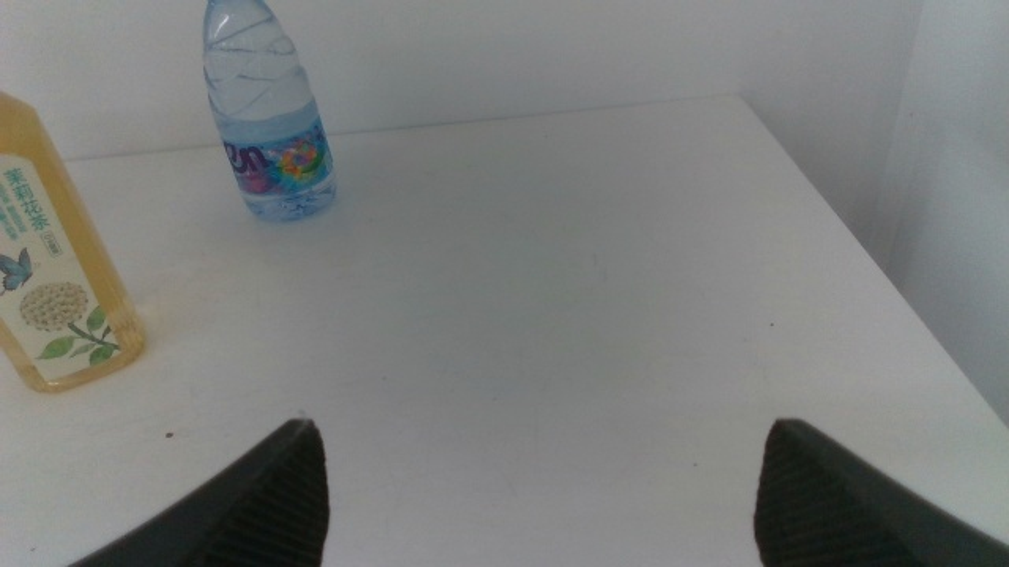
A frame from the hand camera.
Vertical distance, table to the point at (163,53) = 8.4 centimeters
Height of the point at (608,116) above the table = 0.0 centimeters
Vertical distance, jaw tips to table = 14.0 centimeters
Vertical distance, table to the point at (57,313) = 4.3 centimeters
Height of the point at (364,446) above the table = 0.0 centimeters
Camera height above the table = 23.4 centimeters
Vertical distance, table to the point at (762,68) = 2.2 centimeters
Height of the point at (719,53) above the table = 3.9 centimeters
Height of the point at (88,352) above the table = 1.7 centimeters
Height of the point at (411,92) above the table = 3.2 centimeters
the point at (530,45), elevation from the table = 6.2 centimeters
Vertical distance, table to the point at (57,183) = 10.2 centimeters
